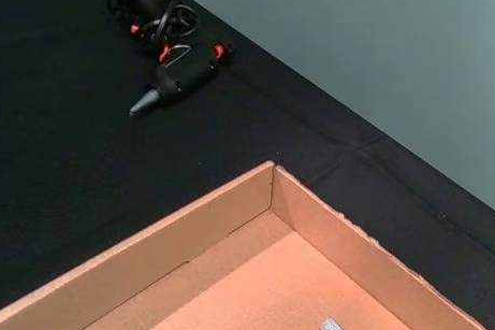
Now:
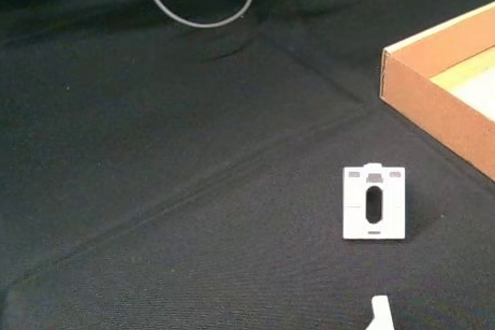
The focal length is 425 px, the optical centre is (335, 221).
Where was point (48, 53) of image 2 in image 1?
out of view
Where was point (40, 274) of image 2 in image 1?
out of view
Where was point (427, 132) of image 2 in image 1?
out of view
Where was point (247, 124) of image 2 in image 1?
out of view
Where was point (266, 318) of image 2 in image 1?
out of view
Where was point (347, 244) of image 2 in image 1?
out of view
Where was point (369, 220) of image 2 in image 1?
out of view
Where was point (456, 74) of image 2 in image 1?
out of view
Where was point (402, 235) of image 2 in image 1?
out of view
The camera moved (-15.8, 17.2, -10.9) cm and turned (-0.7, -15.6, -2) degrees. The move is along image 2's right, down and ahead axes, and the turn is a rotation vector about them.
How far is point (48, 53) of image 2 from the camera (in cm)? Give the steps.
Same point in image 1: out of view, so can't triangulate
Estimated depth ≈ 35.7 cm
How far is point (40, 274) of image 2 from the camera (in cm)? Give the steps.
Same point in image 1: out of view, so can't triangulate
Estimated depth ≈ 22.7 cm
